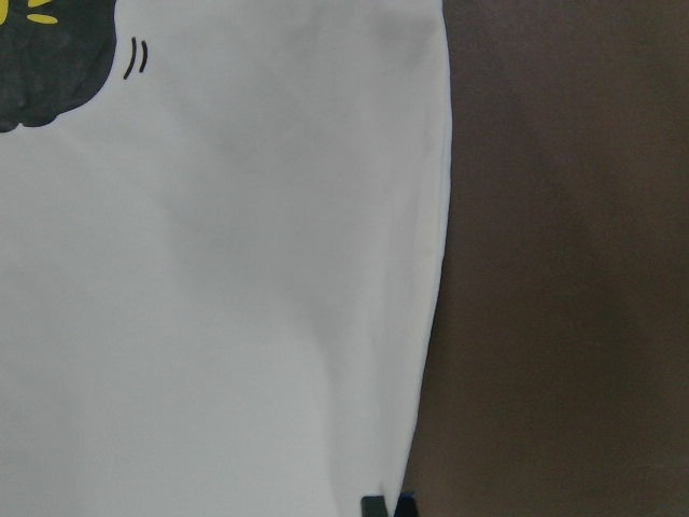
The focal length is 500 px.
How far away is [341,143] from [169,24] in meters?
0.11

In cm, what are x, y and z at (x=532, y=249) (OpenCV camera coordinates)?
(8.0, -0.3, 21.4)

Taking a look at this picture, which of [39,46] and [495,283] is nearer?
[495,283]

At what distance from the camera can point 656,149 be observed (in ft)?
0.67

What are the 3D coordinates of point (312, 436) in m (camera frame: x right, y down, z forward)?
(-0.015, 0.084, 0.232)

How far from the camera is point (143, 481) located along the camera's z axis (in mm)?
251

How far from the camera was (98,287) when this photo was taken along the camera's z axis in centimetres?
26.1

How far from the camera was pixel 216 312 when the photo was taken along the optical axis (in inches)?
9.68

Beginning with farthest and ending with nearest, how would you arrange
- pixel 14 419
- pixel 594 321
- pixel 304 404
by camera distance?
1. pixel 14 419
2. pixel 304 404
3. pixel 594 321

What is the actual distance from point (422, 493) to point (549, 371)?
0.08 metres

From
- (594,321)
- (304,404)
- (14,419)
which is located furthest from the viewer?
(14,419)

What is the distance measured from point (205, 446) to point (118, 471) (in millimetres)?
51

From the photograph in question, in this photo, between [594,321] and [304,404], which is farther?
[304,404]

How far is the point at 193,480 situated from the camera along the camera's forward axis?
24.5 centimetres

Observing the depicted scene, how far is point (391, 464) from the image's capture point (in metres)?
0.20

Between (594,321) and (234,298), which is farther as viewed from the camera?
(234,298)

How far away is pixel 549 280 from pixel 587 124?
0.07m

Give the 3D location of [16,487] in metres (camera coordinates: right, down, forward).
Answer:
(-0.179, 0.125, 0.269)

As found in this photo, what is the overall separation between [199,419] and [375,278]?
0.11 meters

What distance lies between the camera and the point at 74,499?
10.24 inches

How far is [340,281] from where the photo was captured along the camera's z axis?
0.23 m

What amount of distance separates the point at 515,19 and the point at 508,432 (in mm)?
180

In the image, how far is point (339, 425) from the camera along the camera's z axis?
8.77 inches
